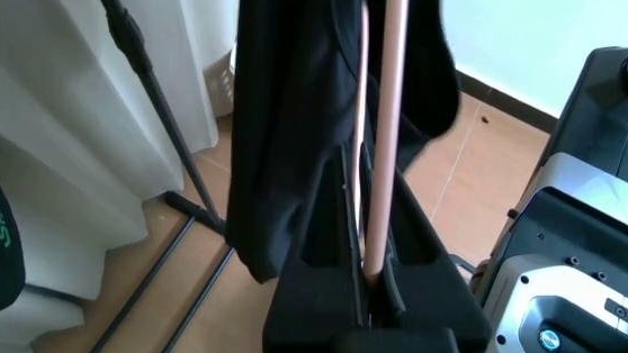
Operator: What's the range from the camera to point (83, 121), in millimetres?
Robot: Roughly 772 millimetres.
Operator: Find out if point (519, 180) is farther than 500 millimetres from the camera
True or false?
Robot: True
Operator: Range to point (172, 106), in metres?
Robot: I'd say 1.014 metres.
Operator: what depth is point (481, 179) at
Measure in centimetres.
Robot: Close to 131.8 centimetres.
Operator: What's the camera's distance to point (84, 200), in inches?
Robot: Close to 31.9 inches.
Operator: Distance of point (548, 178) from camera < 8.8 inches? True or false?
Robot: False
